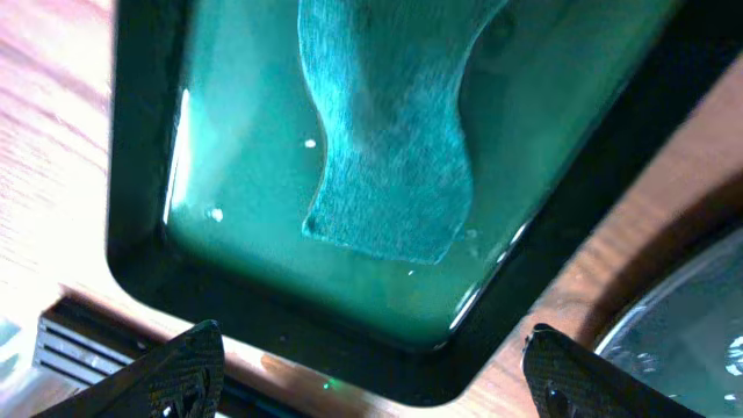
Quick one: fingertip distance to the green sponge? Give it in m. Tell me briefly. The green sponge is 0.096 meters away.
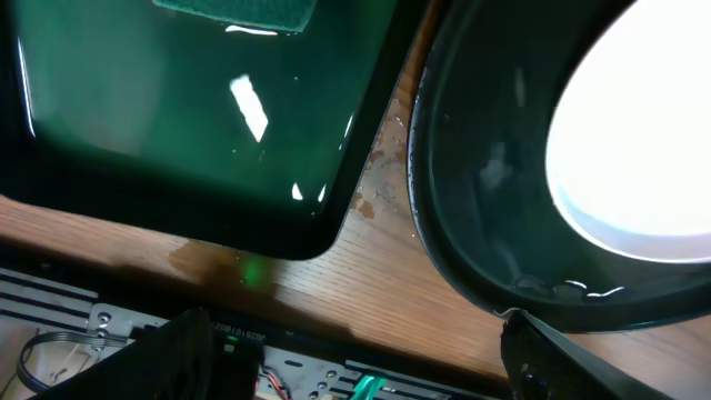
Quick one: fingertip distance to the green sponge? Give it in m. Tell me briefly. The green sponge is 0.129 meters away.
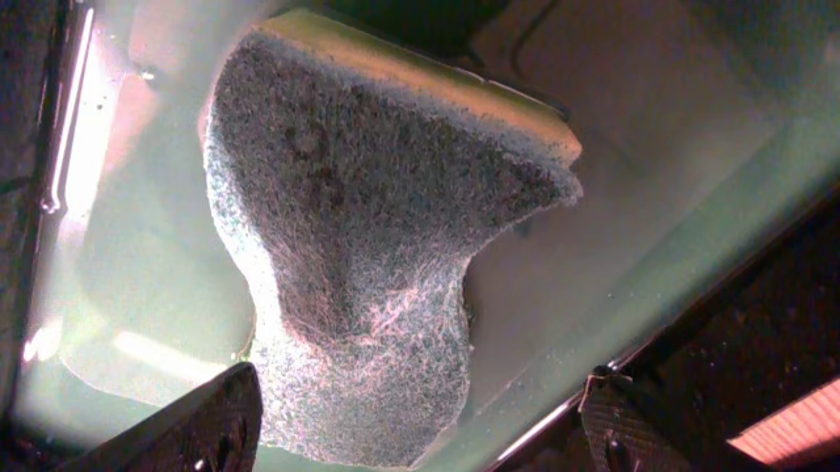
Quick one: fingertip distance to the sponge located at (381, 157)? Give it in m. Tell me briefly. The sponge is 0.052 meters away.
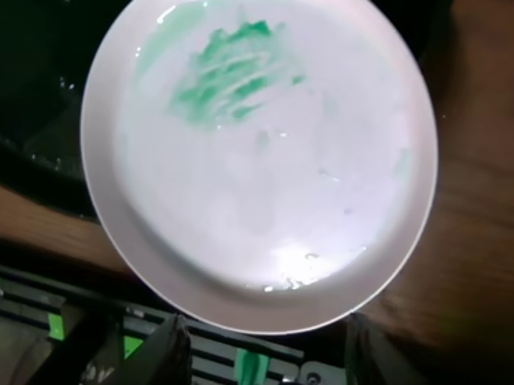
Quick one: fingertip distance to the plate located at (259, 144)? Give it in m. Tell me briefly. The plate is 0.148 meters away.
